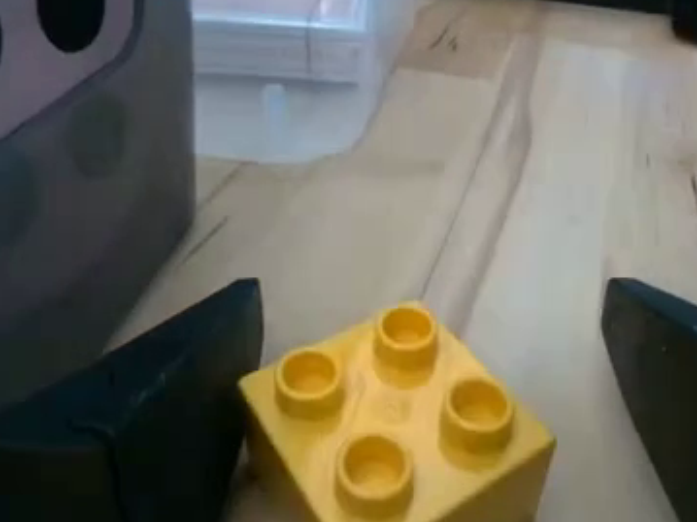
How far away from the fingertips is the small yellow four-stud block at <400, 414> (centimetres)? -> 3.0
